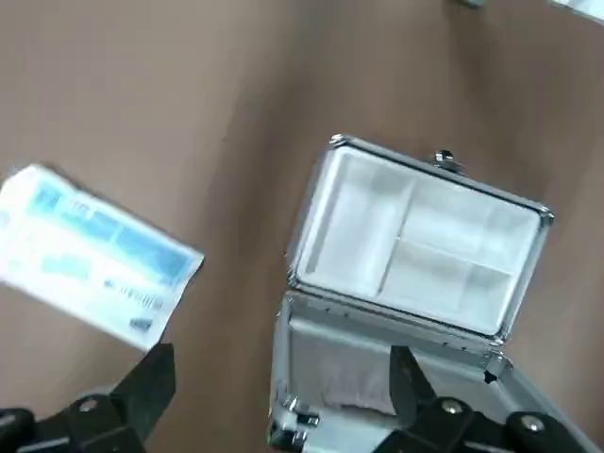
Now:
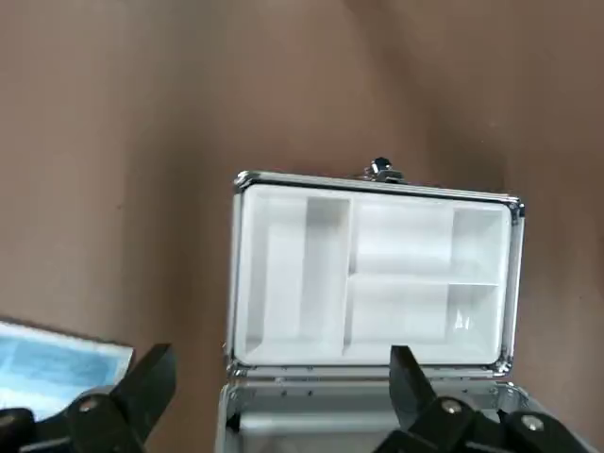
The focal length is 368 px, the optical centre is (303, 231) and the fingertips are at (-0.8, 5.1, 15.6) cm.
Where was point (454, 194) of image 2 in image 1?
[496, 193]
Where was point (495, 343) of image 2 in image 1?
[498, 320]
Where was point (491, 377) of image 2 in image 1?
[487, 345]
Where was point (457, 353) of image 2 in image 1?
[463, 319]
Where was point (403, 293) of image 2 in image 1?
[433, 263]
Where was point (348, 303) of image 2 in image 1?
[390, 259]
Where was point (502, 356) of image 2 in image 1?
[500, 331]
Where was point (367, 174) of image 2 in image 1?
[432, 160]
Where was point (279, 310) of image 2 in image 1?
[334, 250]
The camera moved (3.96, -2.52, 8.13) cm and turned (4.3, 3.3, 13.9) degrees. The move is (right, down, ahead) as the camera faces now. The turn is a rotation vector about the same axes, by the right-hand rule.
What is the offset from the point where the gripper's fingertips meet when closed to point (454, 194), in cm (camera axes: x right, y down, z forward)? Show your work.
Same point in image 1: (496, 193)
Lens distortion: small, but there's too little parallax to triangulate reliably
Depth ≈ 30.9 cm
Right of the camera = (x − centre x) × depth ÷ focal length = (454 − 303) × 30.9 ÷ 368 = 12.7 cm
Down from the camera = (y − centre y) × depth ÷ focal length = (194 − 231) × 30.9 ÷ 368 = -3.1 cm
From the fingertips = (right, down, depth) − fingertips = (12.7, -3.1, 30.9) − (-0.8, 5.1, 15.6) = (13.5, -8.2, 15.3) cm
Between the fingers? no
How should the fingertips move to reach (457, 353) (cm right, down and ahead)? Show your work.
Same point in image 1: (463, 319)
Lens distortion: small
Corrected for the turn = (463, 319) rotated by (-4.3, -3.3, -13.9) degrees = (460, 307)
Parallax in y = 307 − 353 = -46 px
Pixels from centre = 307 − 231 = 76 px
Depth = (focal length × move down − pixels from centre × move ahead) ÷ parallax = (368 × (-2.52) − 76 × 8.13) ÷ (-46) = (-927.36 − 617.88) ÷ (-46) = -1545.24 ÷ (-46) = 33.6 cm
Right of the camera = (x − centre x) × depth ÷ focal length = (457 − 303) × 33.6 ÷ 368 = 14.1 cm
Down from the camera = (y − centre y) × depth ÷ focal length = (353 − 231) × 33.6 ÷ 368 = 11.1 cm
From the fingertips = (right, down, depth) − fingertips = (14.1, 11.1, 33.6) − (-0.8, 5.1, 15.6) = (14.9, 6.0, 18.0) cm
Between the fingers? no
